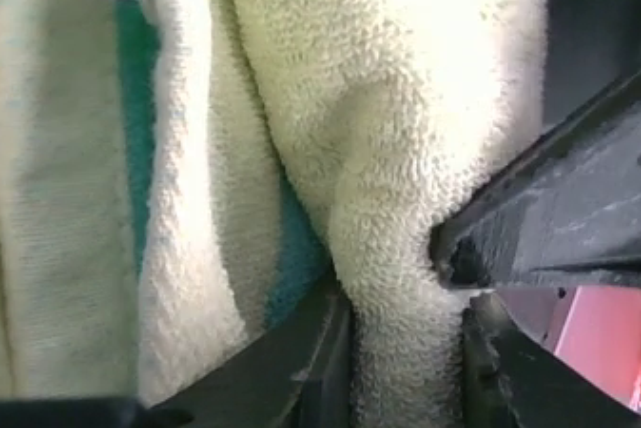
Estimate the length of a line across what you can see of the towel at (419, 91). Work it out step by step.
Real span ~ 4.6 cm
Endpoints: (266, 114), (541, 73)
Span in pixels = sqrt((541 - 266)**2 + (114 - 73)**2) = 278 px
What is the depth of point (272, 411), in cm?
7.7
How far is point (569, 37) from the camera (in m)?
0.16
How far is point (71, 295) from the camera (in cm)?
10.7
